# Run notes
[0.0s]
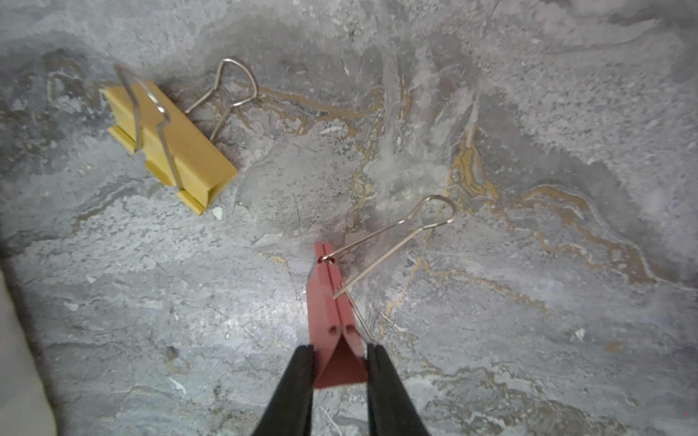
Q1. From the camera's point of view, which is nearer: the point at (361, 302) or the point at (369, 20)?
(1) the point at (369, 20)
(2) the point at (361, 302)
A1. 1

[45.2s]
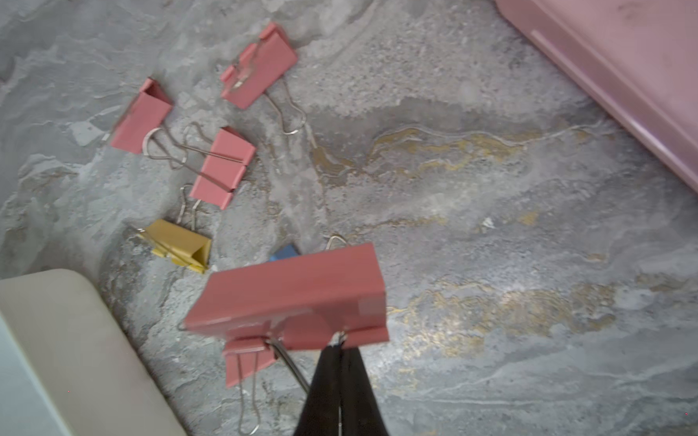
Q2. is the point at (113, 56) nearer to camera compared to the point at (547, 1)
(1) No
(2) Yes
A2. 1

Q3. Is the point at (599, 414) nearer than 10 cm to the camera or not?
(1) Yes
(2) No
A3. 2

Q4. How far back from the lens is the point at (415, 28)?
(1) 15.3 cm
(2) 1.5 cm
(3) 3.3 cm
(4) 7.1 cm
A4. 1

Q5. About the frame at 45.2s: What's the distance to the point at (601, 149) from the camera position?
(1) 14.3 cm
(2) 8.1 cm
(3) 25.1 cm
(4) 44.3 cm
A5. 1

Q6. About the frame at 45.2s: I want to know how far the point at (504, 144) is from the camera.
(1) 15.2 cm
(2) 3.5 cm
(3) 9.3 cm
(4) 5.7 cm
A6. 1

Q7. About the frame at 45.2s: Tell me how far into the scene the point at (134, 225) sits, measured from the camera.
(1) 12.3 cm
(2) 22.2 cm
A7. 2

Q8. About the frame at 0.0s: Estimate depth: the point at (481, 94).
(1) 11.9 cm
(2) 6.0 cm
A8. 1

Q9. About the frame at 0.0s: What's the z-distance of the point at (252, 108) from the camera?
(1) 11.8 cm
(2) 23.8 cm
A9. 1

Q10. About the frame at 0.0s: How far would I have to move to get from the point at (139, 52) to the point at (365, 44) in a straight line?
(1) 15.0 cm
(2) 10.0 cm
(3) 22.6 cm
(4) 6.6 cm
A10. 2

